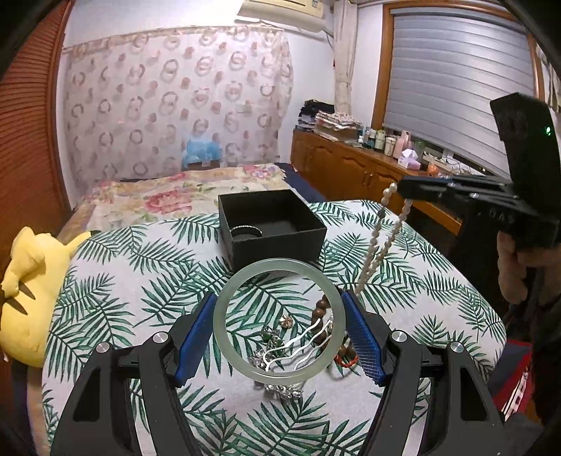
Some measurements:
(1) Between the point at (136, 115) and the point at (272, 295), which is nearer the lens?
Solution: point at (272, 295)
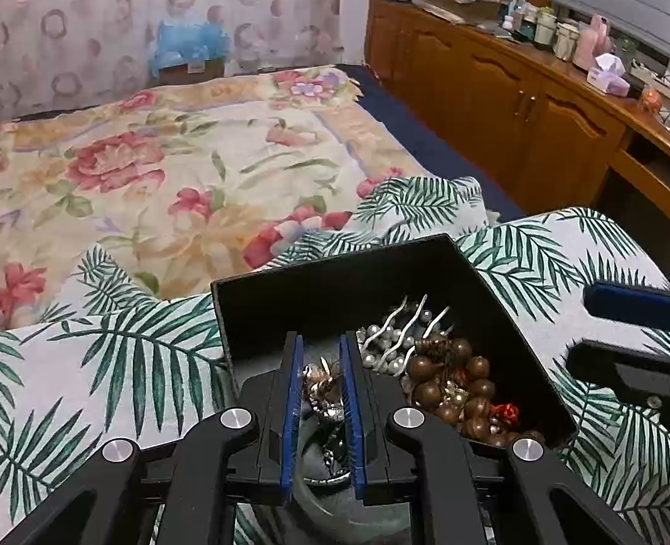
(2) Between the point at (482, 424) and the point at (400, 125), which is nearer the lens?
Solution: point at (482, 424)
